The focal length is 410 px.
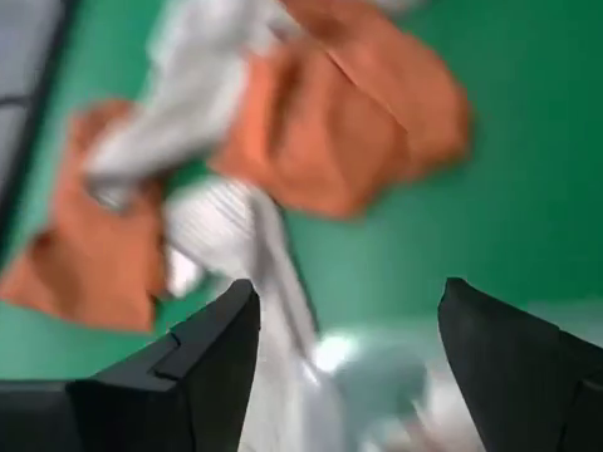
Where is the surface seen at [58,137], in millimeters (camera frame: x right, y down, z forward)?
(-307, -112, 518)

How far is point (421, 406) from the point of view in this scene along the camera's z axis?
283mm

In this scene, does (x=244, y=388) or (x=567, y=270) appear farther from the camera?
(x=567, y=270)

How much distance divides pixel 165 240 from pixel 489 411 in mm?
367

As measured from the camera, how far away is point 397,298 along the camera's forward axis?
31.5 centimetres

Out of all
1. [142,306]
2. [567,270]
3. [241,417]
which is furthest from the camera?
[142,306]

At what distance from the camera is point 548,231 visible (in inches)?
11.63

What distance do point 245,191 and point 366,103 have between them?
0.427ft

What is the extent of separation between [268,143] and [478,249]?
0.633 ft

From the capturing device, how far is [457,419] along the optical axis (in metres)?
0.265

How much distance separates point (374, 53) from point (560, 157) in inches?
6.70

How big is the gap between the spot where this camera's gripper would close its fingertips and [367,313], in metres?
0.219

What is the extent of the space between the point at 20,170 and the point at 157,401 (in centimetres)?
58.3

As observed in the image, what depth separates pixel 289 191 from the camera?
35.8cm

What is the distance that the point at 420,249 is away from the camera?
0.322 metres

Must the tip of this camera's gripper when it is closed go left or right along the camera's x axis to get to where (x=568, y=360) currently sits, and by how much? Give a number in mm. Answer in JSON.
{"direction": "right", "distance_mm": 29}

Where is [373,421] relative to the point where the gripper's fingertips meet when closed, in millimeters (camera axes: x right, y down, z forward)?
(40, 122, 183)

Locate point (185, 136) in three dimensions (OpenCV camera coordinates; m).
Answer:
(-0.117, -0.091, 0.413)

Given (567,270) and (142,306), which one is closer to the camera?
(567,270)

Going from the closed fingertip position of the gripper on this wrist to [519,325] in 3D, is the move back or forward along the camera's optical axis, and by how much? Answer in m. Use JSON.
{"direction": "back", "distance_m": 0.034}

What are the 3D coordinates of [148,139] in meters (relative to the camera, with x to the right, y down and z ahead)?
(-0.151, -0.085, 0.407)

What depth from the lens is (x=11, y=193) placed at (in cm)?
50.6

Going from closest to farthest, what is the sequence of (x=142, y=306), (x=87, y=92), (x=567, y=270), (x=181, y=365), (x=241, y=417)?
(x=181, y=365) → (x=241, y=417) → (x=567, y=270) → (x=142, y=306) → (x=87, y=92)

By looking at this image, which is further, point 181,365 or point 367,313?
point 367,313

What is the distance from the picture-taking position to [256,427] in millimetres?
278

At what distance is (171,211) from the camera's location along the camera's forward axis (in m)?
0.409

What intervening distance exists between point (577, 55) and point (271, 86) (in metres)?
0.258
